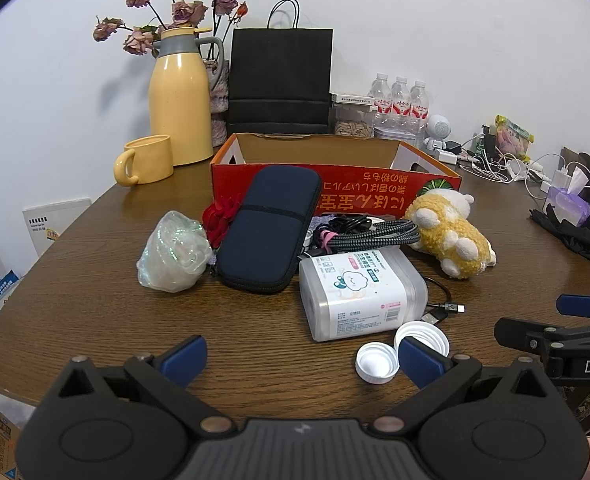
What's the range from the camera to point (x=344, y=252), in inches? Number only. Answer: 9.5
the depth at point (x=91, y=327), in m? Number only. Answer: 0.199
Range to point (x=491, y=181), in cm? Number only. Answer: 64.0
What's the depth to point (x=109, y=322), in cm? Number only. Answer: 20.6
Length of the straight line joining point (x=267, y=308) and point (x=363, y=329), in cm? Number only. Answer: 8.0
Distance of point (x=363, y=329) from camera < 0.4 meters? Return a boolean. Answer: true
